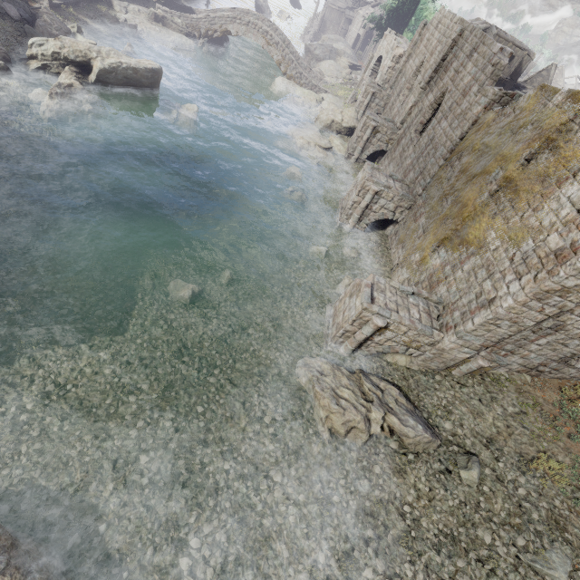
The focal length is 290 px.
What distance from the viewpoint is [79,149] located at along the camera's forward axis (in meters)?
16.1

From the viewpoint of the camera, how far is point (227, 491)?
8211mm

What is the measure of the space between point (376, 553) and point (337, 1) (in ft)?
339

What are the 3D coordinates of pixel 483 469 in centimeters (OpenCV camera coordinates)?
(639, 594, 958)

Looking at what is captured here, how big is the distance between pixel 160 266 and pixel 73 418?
6.76m

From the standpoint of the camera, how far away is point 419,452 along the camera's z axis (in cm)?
981

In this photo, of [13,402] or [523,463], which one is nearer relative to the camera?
[13,402]

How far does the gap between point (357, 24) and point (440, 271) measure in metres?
77.2

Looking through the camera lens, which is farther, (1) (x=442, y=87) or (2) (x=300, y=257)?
(1) (x=442, y=87)

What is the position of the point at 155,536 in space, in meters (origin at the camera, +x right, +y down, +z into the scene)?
(-3.36, 6.15, 7.25)

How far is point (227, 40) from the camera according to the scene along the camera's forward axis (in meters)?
35.6

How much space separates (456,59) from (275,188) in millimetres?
13729

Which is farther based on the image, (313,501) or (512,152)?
(512,152)

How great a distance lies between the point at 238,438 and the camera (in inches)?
362

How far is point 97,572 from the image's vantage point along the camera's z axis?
21.7ft

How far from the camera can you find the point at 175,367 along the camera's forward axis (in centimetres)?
1018

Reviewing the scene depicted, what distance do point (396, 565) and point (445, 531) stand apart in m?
1.80

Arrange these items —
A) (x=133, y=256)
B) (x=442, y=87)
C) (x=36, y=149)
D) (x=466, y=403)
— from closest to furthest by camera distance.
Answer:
(x=466, y=403), (x=133, y=256), (x=36, y=149), (x=442, y=87)

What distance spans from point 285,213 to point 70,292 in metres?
12.3

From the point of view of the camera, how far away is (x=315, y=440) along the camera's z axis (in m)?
9.62

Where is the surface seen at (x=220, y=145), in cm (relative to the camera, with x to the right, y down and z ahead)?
(-536, -1118, 2244)

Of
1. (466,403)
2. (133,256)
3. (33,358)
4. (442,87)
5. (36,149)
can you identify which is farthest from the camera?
(442,87)

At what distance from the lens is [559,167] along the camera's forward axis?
9031mm
